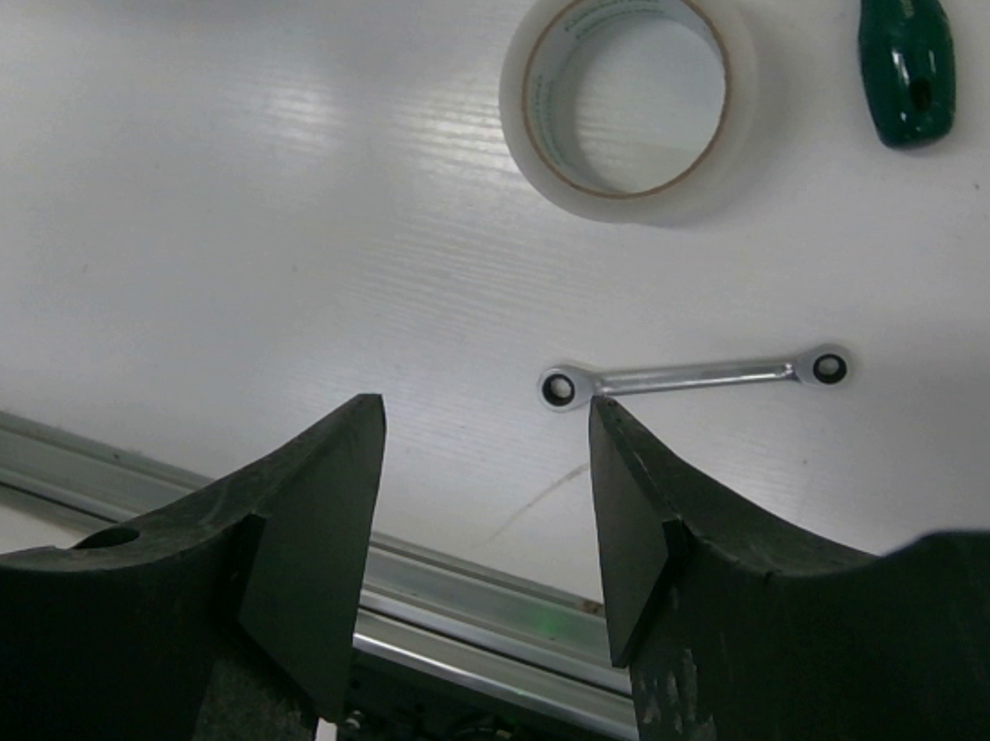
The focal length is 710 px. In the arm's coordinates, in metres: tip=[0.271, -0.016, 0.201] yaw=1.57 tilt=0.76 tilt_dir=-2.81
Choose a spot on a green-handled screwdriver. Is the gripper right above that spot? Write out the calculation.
Green-handled screwdriver: at (904, 31)
Spot straight below the gripper: (621, 301)
Gap right in the image ≈ 0.103 m
Gap up in the image ≈ 0.106 m
Image right, in the arm's axes = (cos(yaw), sin(yaw)) = (cos(1.57), sin(1.57)) = (0.001, 1.000)
Image up, in the arm's axes = (-sin(yaw), cos(yaw)) = (-1.000, 0.001)
Move = gap right × image right + gap up × image up = 0.103 × (0.001, 1.000) + 0.106 × (-1.000, 0.001) = (-0.106, 0.103) m
Goal = tip + move = (0.271, -0.016) + (-0.106, 0.103) = (0.165, 0.087) m
Length of the move = √((-0.106)² + 0.103²) = 0.148 m
Lined up (within 0.02 m)? 0.148 ≥ 0.02, so no
